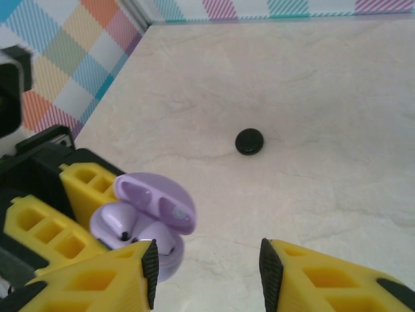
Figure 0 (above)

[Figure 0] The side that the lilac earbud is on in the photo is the left.
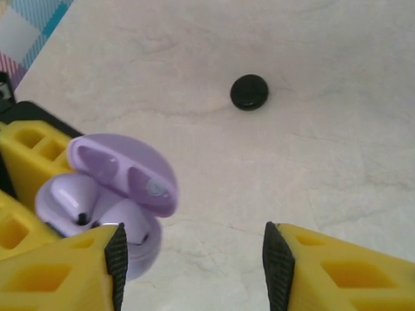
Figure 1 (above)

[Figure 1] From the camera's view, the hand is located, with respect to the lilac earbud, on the right.
